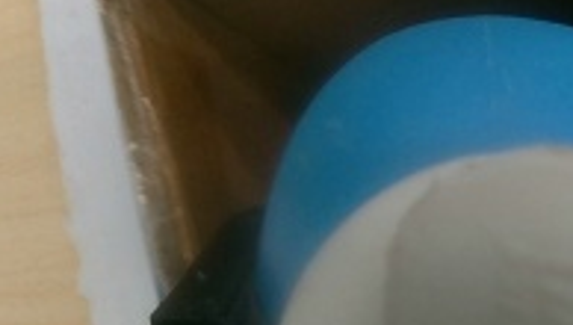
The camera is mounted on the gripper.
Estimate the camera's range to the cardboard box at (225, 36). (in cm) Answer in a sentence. The camera is separated from the cardboard box at (225, 36) by 14.7 centimeters.
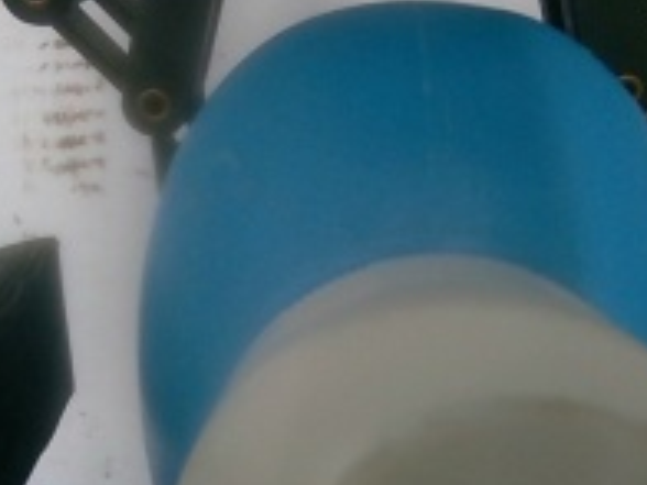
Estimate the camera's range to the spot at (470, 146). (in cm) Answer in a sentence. The camera is separated from the spot at (470, 146) by 8.3 centimeters.
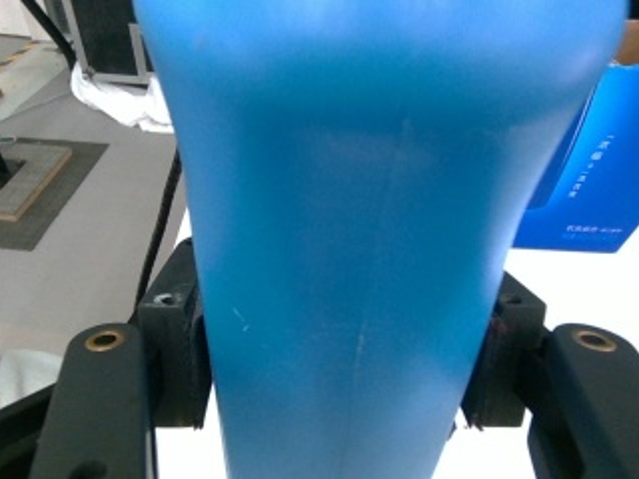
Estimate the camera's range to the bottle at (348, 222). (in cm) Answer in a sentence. The camera is separated from the bottle at (348, 222) by 4.8 centimeters.
